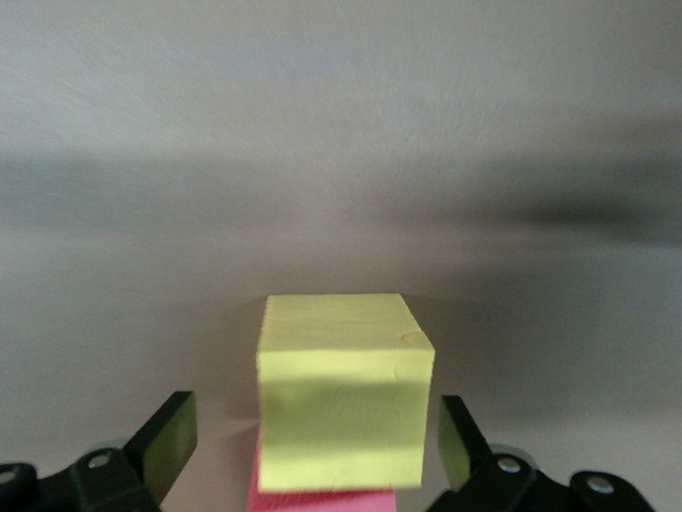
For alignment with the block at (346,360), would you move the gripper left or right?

right

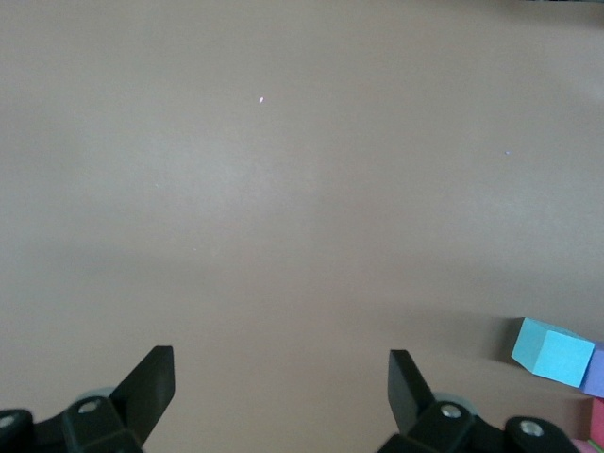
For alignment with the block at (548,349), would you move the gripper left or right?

right

